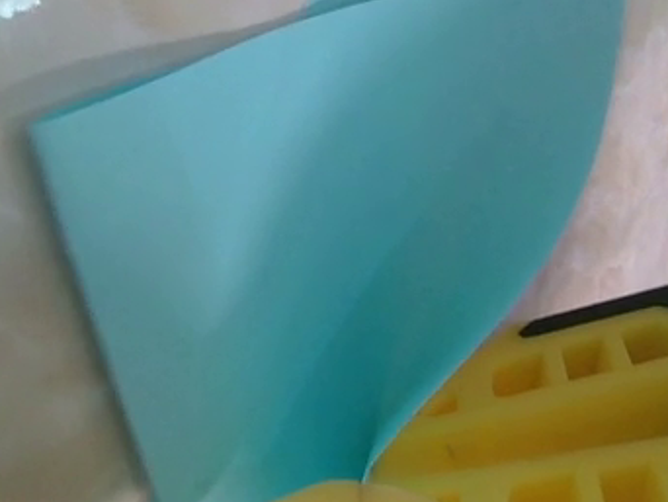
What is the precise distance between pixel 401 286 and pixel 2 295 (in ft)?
0.24

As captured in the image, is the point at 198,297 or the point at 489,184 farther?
the point at 489,184

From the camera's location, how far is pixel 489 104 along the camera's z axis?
0.488ft

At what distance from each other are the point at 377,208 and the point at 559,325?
37mm

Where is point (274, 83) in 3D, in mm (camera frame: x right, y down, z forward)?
(-8, -22, 102)

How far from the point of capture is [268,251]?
0.350 feet

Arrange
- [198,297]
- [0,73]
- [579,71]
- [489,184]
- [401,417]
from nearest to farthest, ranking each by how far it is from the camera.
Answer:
[0,73], [198,297], [401,417], [489,184], [579,71]

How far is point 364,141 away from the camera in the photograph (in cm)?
12.0

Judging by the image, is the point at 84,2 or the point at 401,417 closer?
the point at 84,2

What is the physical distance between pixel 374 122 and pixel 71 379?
60mm

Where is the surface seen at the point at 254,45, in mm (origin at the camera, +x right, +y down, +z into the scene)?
(-10, -26, 99)

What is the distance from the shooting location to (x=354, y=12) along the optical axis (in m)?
0.11

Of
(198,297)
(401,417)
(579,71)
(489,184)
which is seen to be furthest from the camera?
(579,71)

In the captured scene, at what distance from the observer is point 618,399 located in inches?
4.26

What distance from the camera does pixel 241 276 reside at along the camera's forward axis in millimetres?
104

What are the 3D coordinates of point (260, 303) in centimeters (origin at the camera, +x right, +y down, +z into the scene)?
(-1.0, 0.7, 10.8)

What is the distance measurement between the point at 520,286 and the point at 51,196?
11.8 centimetres

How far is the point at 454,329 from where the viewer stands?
0.15 meters

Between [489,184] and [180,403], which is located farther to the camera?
[489,184]

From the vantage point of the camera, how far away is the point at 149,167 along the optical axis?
8.9 cm

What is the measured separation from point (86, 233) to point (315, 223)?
0.04 m

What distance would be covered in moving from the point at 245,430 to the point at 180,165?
0.132 feet

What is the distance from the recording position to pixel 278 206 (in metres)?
0.11
